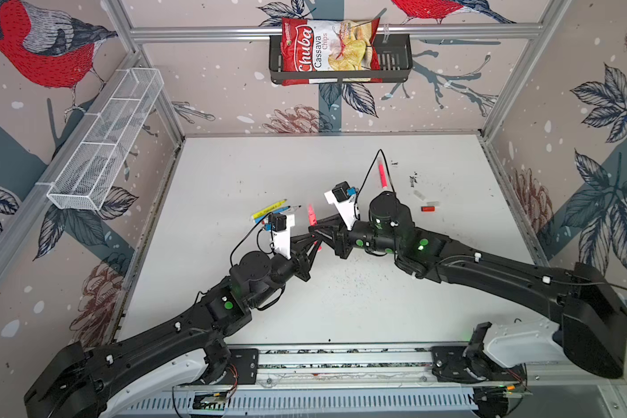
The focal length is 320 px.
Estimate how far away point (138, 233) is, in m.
1.019
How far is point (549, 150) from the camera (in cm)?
92.4
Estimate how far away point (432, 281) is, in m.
0.584
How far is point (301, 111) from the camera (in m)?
1.208
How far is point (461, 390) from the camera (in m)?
0.717
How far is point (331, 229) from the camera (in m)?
0.670
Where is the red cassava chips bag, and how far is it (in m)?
(307, 44), 0.891 m
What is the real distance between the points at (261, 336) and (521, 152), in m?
0.990
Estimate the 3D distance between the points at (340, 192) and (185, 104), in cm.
79.3
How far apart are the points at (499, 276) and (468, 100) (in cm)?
83.2
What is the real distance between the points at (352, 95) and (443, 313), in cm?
73.7
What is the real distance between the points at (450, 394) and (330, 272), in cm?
37.7
